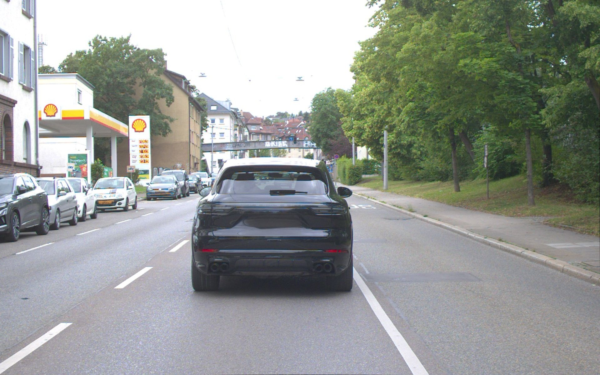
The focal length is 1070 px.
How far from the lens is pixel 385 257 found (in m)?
19.1

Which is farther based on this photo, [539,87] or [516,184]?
[516,184]

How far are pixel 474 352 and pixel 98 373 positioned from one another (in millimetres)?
3143

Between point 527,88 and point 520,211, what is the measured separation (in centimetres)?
370

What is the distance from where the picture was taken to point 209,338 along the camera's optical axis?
382 inches

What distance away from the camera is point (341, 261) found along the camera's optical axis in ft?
39.9

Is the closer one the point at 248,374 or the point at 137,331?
the point at 248,374

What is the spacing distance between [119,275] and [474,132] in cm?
4035

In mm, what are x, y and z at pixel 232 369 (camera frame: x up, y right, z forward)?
(-1412, -497, 8172)

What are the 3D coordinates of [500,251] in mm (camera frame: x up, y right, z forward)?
(-1276, 3839, 20268)

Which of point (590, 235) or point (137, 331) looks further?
point (590, 235)

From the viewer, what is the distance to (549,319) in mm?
11045

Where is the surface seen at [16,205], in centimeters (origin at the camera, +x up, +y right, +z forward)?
(-50, -651, 2474)

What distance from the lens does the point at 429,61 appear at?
1384 inches

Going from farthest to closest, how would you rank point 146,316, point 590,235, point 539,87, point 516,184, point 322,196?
point 516,184
point 539,87
point 590,235
point 322,196
point 146,316

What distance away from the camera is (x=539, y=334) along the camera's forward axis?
1004 cm

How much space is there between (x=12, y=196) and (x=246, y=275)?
47.3 feet

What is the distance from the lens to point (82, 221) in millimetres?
32865

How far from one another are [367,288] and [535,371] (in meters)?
5.79

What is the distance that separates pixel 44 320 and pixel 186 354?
271 centimetres

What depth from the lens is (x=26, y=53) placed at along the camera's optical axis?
4262 cm

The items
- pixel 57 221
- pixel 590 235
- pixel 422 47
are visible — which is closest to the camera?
pixel 590 235

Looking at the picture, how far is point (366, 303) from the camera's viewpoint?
485 inches
